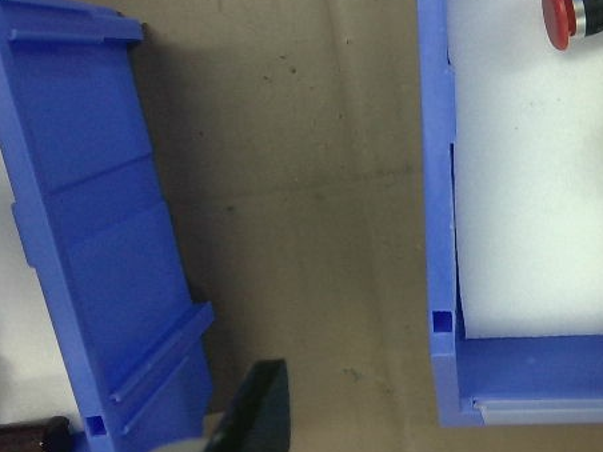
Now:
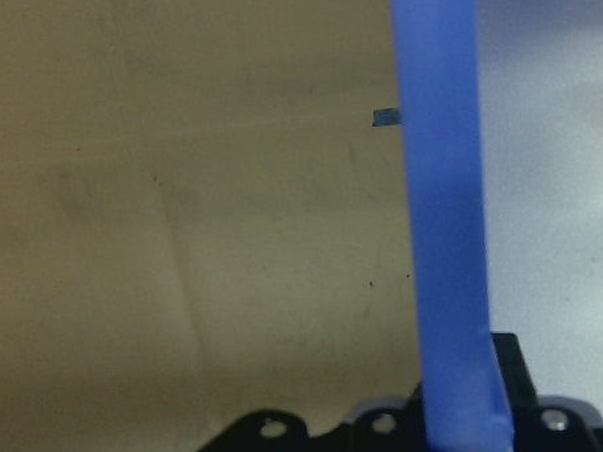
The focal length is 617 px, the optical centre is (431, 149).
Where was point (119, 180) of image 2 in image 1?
out of view
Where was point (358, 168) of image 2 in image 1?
out of view
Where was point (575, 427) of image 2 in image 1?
on the gripper
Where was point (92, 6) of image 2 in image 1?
[398, 421]
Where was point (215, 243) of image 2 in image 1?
out of view
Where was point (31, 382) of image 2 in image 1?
out of view
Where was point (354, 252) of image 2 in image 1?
out of view
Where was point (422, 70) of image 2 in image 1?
moved
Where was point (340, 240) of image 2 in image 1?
out of view
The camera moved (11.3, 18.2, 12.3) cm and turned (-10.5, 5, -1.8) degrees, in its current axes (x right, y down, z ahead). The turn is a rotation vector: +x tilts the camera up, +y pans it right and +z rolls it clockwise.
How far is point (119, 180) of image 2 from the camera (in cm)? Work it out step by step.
Same point in image 1: out of view, so can't triangulate
Depth by eye ≈ 35.9 cm
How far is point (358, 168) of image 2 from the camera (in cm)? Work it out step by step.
Same point in image 1: out of view, so can't triangulate
Depth by eye ≈ 36.3 cm
